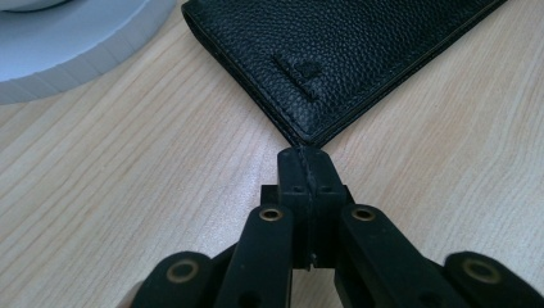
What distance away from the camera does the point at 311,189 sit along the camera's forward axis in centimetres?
8.0

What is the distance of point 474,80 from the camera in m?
0.133

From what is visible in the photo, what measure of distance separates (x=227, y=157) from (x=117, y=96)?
6.3 cm

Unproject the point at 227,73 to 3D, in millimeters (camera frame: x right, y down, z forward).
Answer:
(-22, -39, 136)

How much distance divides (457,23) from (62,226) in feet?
0.637

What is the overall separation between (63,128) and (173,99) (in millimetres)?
52

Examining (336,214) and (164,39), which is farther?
(164,39)

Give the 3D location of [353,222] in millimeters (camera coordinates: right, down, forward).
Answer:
(20, 17, 69)

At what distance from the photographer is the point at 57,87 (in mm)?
131

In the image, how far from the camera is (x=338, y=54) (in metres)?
0.120

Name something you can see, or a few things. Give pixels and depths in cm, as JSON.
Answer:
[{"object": "wallet", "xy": [347, 53], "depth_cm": 12.0}]

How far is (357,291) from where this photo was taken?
6.7 centimetres

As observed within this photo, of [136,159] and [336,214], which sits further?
[136,159]

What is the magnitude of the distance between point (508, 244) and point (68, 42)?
206 millimetres

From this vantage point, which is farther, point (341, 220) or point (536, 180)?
point (536, 180)

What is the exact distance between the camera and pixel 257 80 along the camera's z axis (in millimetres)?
115

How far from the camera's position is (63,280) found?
10.6cm

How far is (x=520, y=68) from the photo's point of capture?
13.4 cm
